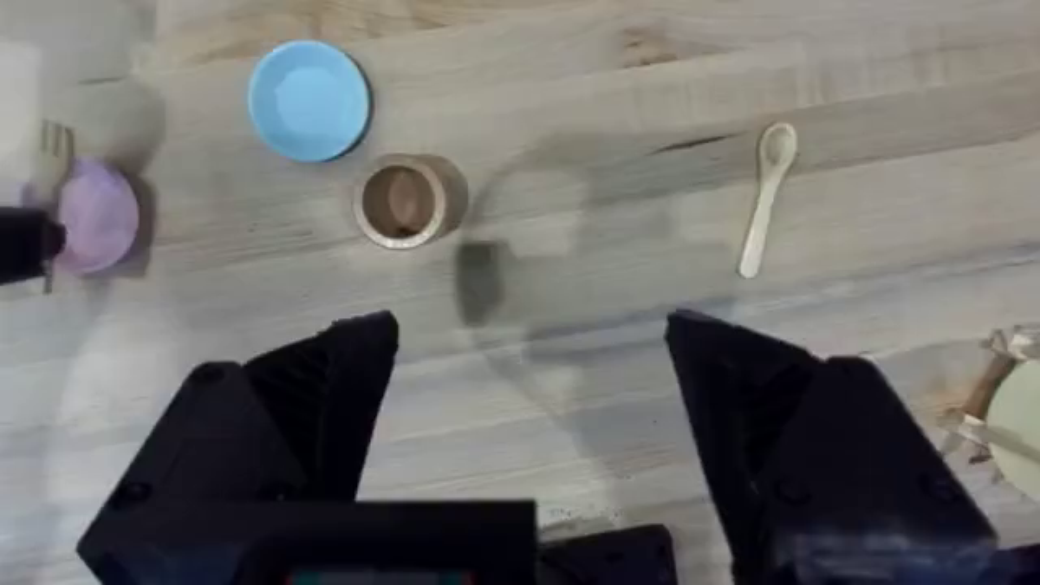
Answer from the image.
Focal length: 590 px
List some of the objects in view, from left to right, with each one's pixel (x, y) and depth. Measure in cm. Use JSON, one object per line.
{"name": "wooden fork", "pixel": [52, 161], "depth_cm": 37.0}
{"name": "purple plate", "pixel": [98, 208], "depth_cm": 40.4}
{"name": "blue plate", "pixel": [307, 101], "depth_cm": 40.3}
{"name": "wooden cup", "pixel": [405, 200], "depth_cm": 38.3}
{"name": "wooden spoon", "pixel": [777, 148], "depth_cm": 41.8}

